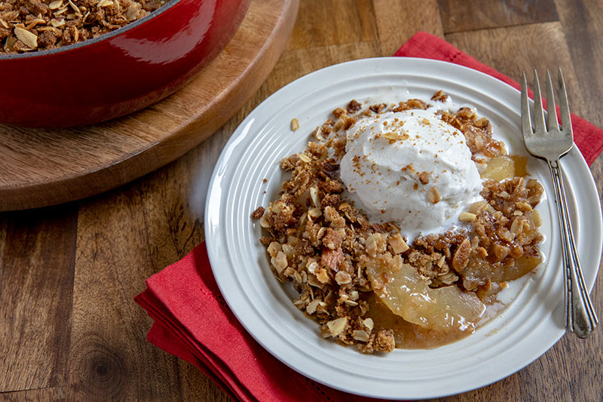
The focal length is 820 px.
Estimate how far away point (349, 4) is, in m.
0.626
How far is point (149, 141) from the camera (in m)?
0.513
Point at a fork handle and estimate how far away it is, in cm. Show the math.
Location: (571, 266)
Opposite edges: (553, 161), (583, 337)
Apparent span = √((583 - 553)² + (337 - 161)²) = 179 px
Actual span ≈ 10.0 cm
Distance = focal length × actual span / apparent span = 820 × 10.0 / 179 = 45.8 cm
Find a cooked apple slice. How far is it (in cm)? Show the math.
Location: (424, 299)
Opposite edges: (368, 278), (475, 319)
Apparent span = √((475 - 368)² + (319 - 278)²) = 115 px
Actual span ≈ 6.4 cm
Distance = focal length × actual span / apparent span = 820 × 6.4 / 115 = 45.6 cm
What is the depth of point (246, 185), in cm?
51.2
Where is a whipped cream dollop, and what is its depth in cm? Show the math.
Location: (409, 170)
Opposite edges: (347, 141), (480, 198)
Apparent span = √((480 - 347)² + (198 - 141)²) = 145 px
Actual span ≈ 8.4 cm
Distance = focal length × actual span / apparent span = 820 × 8.4 / 145 = 47.5 cm
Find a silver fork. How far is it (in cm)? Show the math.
Location: (551, 154)
Opposite edges: (535, 71), (583, 336)
Apparent span = √((583 - 535)² + (336 - 71)²) = 269 px
Actual span ≈ 15.9 cm
Distance = focal length × actual span / apparent span = 820 × 15.9 / 269 = 48.5 cm
